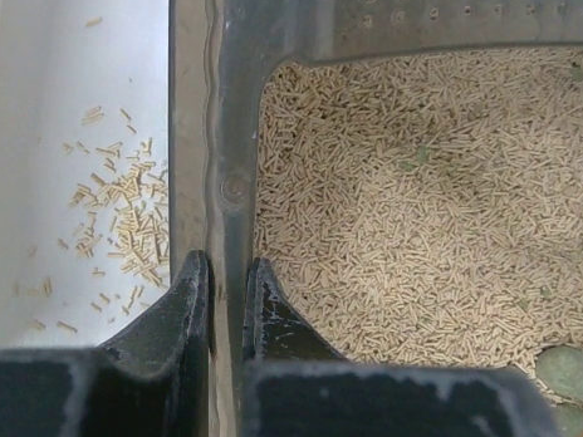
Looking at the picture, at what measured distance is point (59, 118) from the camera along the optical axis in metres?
0.21

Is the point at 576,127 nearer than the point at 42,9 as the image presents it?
No

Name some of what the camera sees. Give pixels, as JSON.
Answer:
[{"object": "litter box", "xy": [194, 94]}]

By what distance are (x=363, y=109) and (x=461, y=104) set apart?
4.7 cm

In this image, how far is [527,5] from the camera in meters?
0.23

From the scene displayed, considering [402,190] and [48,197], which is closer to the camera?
[48,197]

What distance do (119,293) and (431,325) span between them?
0.15 m

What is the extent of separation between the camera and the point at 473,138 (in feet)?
0.78

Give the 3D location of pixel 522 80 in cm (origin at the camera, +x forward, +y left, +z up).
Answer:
(24.5, -11.2, 6.7)

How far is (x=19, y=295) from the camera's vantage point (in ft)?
0.71

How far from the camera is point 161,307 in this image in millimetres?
104

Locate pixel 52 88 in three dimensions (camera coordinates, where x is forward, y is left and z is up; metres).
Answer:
(0.212, 0.107, 0.058)

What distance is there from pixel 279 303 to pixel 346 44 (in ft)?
0.49

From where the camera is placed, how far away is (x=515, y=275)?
252 mm

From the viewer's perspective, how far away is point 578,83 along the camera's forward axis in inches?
9.89

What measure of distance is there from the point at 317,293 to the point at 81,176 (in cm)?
12.2

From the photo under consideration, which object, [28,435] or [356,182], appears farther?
[356,182]

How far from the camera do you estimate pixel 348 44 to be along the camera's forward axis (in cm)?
22.0
